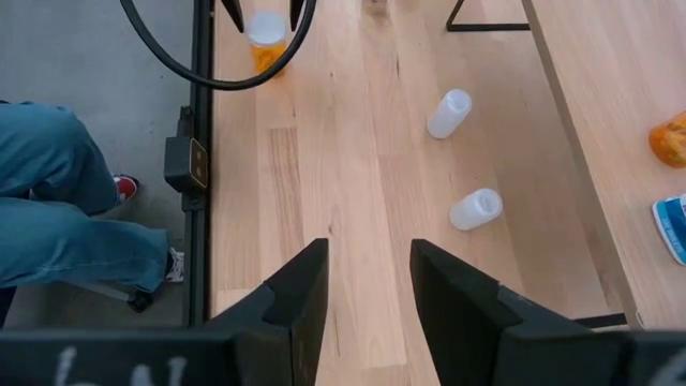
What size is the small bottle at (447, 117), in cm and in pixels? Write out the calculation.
True size: about 6.2 cm
Opposite edges: (435, 136), (465, 91)
Size in pixels = sqrt((465 - 435)^2 + (136 - 91)^2) = 54 px
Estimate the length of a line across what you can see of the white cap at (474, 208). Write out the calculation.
True size: about 3.2 cm
Opposite edges: (468, 195), (482, 223)
Size in pixels = sqrt((482 - 468)^2 + (223 - 195)^2) = 31 px
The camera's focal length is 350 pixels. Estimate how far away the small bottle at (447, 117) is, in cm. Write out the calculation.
Depth = focal length * true size / size in pixels = 350 * 6.2 / 54 = 40.2 cm
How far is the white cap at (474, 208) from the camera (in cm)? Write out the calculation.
Depth = focal length * true size / size in pixels = 350 * 3.2 / 31 = 36.1 cm
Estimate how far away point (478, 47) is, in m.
0.48
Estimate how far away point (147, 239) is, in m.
0.89
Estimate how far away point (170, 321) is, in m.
1.06
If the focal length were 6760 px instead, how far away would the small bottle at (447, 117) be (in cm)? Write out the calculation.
Depth = focal length * true size / size in pixels = 6760 * 6.2 / 54 = 776.1 cm
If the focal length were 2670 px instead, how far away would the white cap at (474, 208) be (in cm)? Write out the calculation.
Depth = focal length * true size / size in pixels = 2670 * 3.2 / 31 = 275.6 cm
